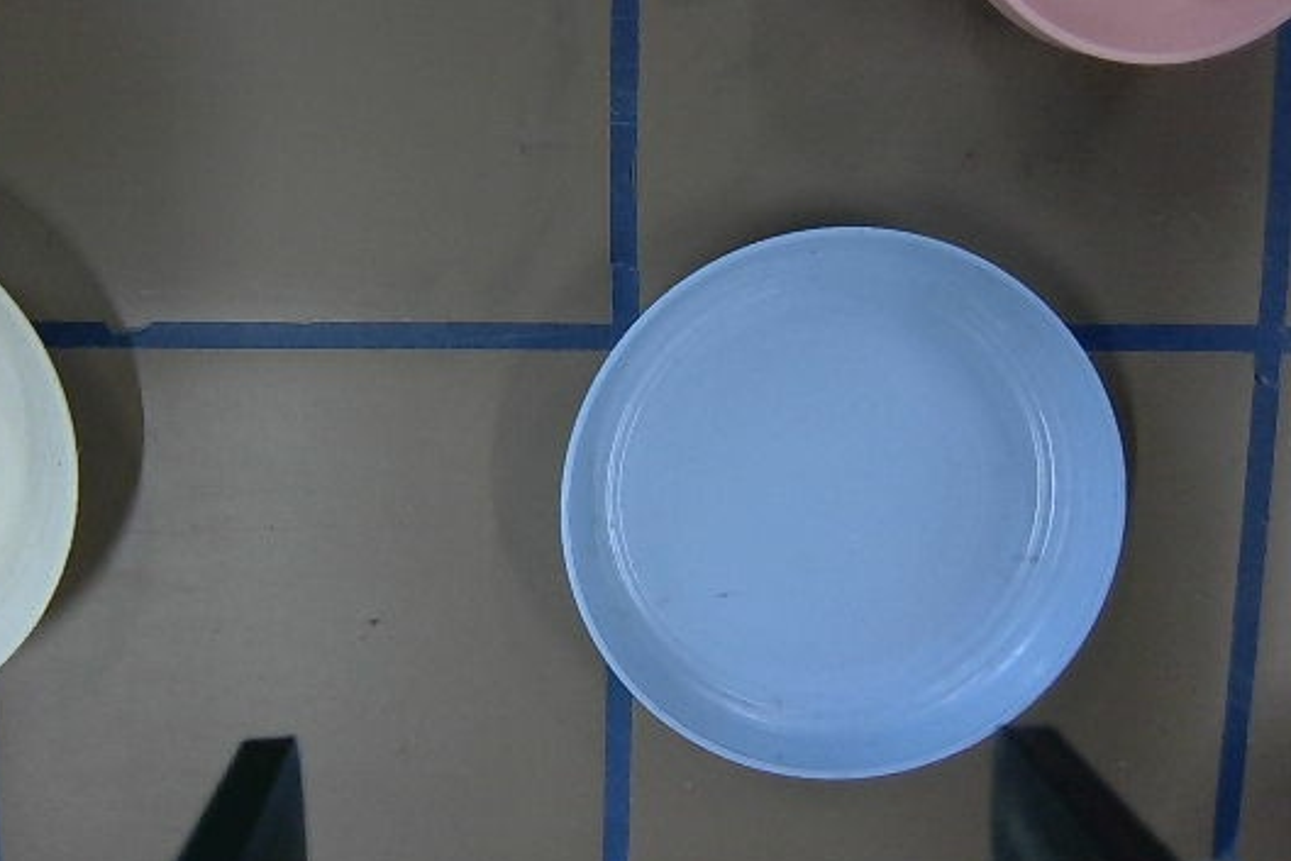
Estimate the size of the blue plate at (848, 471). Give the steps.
True span ≈ 20.1 cm
Opposite edges: (562, 503), (1123, 503)
Span in pixels = 1123 − 562 = 561 px
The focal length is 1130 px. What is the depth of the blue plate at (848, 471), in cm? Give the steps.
Depth = focal length × true span ÷ span in pixels = 1130 × 20.1 ÷ 561 = 40.5 cm
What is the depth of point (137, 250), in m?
0.41
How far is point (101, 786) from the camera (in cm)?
43.6
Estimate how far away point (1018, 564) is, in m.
0.42
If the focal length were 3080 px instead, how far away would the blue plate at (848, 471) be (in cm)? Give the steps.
Depth = focal length × true span ÷ span in pixels = 3080 × 20.1 ÷ 561 = 110.4 cm
